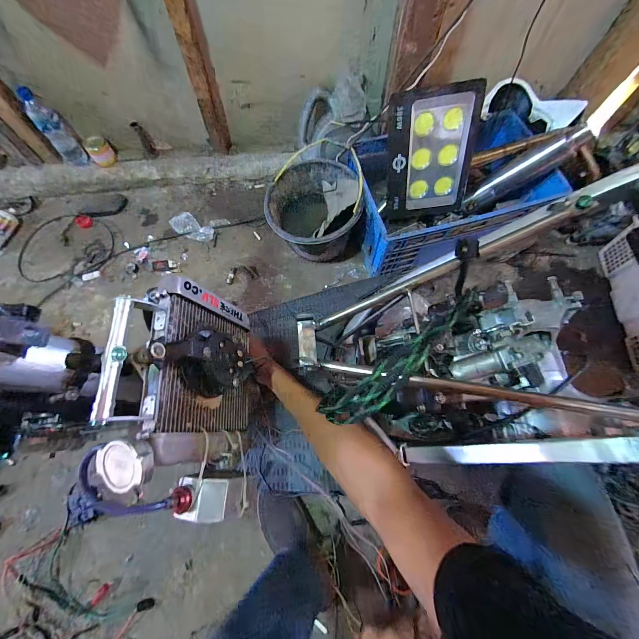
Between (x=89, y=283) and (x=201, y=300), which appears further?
(x=89, y=283)

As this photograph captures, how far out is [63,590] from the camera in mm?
699

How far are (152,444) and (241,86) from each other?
1.04 metres

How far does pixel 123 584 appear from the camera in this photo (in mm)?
710

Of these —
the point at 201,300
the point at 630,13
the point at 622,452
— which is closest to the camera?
the point at 622,452

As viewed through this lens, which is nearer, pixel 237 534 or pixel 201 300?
pixel 201 300

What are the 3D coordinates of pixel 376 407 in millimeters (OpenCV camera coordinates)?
(58, 89, 306)

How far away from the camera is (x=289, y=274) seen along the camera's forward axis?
3.290 ft

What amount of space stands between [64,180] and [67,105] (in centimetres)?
24.6

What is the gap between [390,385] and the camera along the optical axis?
307mm

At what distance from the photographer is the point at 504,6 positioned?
32.73 inches

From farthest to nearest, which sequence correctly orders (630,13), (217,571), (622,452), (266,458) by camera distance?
(630,13), (217,571), (266,458), (622,452)

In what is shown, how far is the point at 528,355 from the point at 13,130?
144.2 centimetres

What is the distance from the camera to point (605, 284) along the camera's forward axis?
1.00 metres

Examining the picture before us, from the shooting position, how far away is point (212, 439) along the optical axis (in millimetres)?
409

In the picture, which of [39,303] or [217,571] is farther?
[39,303]

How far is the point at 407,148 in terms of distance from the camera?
832 millimetres

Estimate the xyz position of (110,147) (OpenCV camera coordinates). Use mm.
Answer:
(-704, -578, 1013)

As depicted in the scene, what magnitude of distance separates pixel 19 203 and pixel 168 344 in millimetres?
1190

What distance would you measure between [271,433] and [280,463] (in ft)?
0.19

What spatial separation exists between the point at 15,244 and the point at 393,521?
1.39m

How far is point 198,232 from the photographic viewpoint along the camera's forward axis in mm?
1052

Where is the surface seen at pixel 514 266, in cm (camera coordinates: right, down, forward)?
(66.8, -18.3, 103.3)
